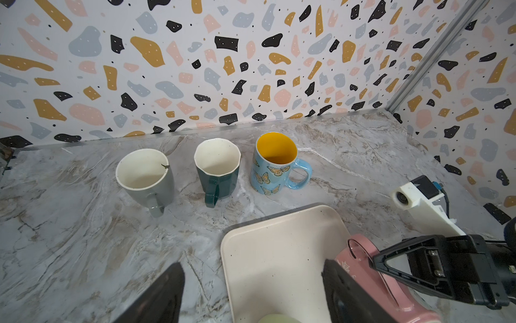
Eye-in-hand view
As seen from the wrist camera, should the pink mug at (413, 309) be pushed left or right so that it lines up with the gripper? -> left
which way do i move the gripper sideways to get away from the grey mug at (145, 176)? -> right
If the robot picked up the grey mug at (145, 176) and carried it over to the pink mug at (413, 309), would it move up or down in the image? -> down
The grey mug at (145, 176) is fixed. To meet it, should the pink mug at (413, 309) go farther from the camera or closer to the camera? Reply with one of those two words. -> farther
